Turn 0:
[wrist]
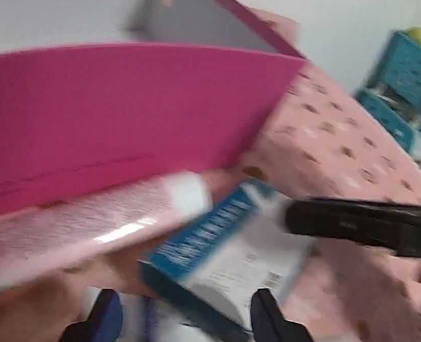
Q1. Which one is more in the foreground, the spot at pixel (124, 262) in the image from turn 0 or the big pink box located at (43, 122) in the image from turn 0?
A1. The big pink box located at (43, 122) in the image from turn 0, by the look of it.

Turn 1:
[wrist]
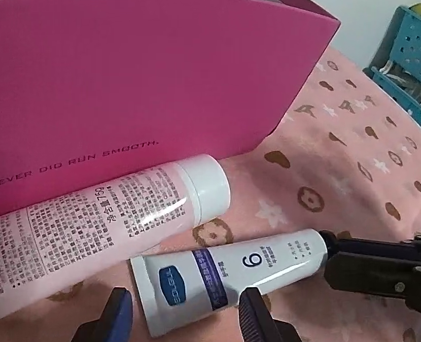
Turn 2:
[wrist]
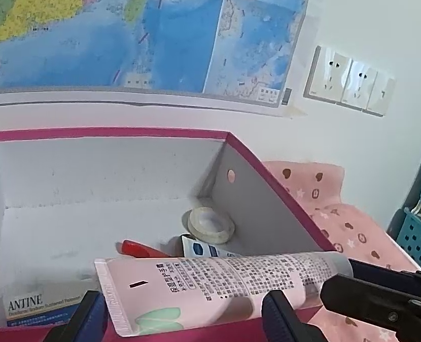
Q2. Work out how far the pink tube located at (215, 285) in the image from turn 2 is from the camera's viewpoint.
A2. It's about 12.6 centimetres away.

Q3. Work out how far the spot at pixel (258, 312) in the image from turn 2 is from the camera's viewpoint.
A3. Depth: 12.9 centimetres.

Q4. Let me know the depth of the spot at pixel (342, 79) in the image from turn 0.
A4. I'd estimate 78.3 centimetres.

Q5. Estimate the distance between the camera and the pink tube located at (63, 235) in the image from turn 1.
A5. Around 10.9 centimetres.

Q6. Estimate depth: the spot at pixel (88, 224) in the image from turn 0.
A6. The spot at pixel (88, 224) in the image from turn 0 sits about 15.1 centimetres away.

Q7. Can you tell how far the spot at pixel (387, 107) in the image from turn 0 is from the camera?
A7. 80.2 centimetres or so.

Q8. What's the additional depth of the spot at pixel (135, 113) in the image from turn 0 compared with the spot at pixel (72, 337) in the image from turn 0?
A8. It's 8.1 centimetres farther away.

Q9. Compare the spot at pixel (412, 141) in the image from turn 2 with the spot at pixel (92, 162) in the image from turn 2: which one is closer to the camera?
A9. The spot at pixel (92, 162) in the image from turn 2.

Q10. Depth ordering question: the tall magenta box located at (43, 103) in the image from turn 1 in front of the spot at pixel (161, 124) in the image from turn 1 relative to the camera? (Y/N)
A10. Y

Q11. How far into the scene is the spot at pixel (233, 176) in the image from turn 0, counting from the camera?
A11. Maybe 25.0 centimetres.

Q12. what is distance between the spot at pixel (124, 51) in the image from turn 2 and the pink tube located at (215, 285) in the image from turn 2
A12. Roughly 30.3 centimetres.

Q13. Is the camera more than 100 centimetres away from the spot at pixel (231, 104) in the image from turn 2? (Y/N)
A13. N

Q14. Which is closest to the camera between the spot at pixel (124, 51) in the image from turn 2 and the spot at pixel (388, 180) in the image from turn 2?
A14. The spot at pixel (124, 51) in the image from turn 2, by the look of it.

